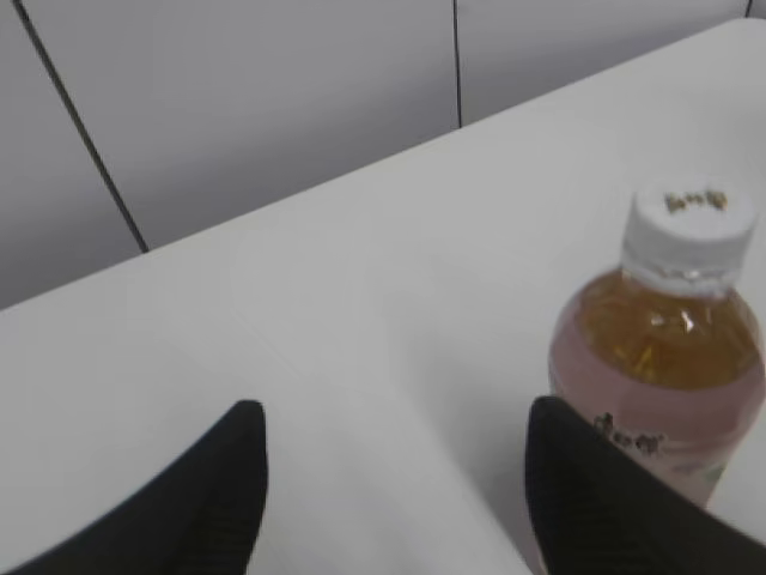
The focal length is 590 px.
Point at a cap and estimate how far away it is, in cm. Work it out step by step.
Pixel: (689, 224)
Opposite edges: (674, 291), (702, 178)
Size in the image = √((702 − 674)² + (291 − 178)²) = 116 px
True size ≈ 3.1 cm
Distance from the camera = focal length × true size / size in the image = 590 × 3.1 / 116 = 15.8 cm
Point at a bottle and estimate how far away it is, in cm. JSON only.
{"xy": [658, 358], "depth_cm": 16.4}
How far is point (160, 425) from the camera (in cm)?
36.2
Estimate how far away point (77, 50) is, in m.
0.48
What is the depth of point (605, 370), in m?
0.17
